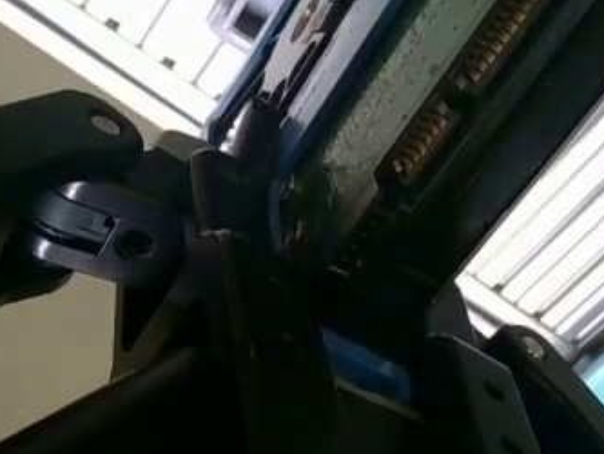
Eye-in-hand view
What distance separates the green circuit board at pixel 425,2 from point 262,171?
(a) 4.2 cm
(b) 2.2 cm
Answer: a
What's the depth to the green circuit board at pixel 425,2?
(a) 22.0 cm
(b) 6.4 cm
(c) 40.8 cm
(d) 11.9 cm
Answer: d
Work out whether point 361,229 or point 311,367 is the more distant one.
(a) point 311,367
(b) point 361,229
Answer: b
Is point 262,171 farther from the camera than point 570,118, or is it the other way around?
(a) point 262,171
(b) point 570,118
Answer: a
Looking at this photo, what's the depth of point 311,226?
(a) 27.7 cm
(b) 12.1 cm
(c) 18.3 cm
(d) 8.0 cm
Answer: b
Please compute the straight-line distance between point 361,229 and point 570,118.
(a) 3.4 cm
(b) 1.6 cm
(c) 0.7 cm
(d) 7.4 cm
Answer: a
Which is further off, point 559,13 or point 311,202?
(a) point 559,13
(b) point 311,202
Answer: b
